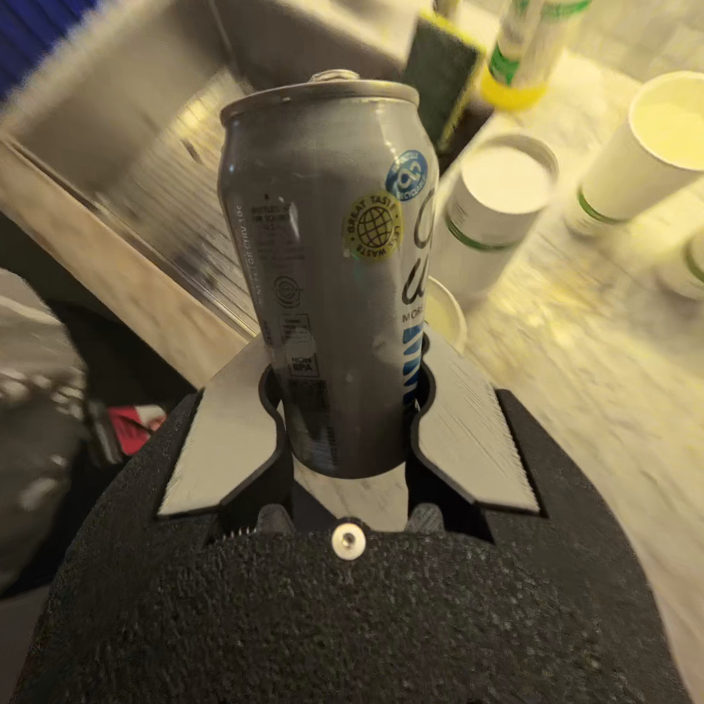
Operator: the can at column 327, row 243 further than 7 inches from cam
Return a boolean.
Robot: false
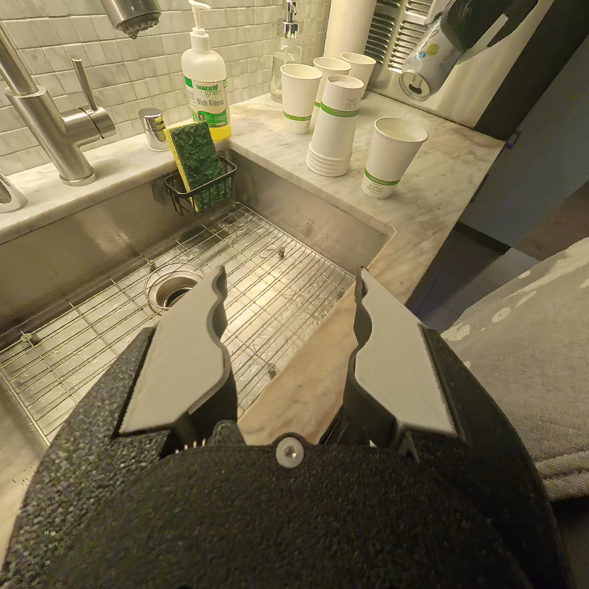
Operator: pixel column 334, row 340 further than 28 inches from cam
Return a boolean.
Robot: false
